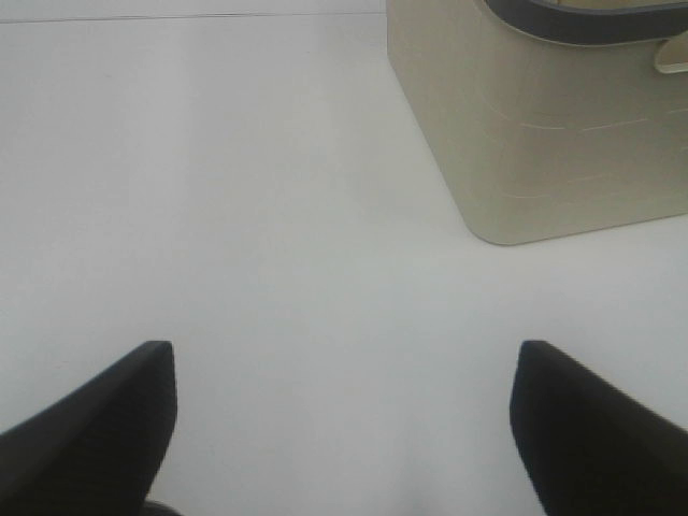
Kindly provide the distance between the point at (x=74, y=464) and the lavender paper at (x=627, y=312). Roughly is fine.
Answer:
no lavender paper in view
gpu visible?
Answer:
no
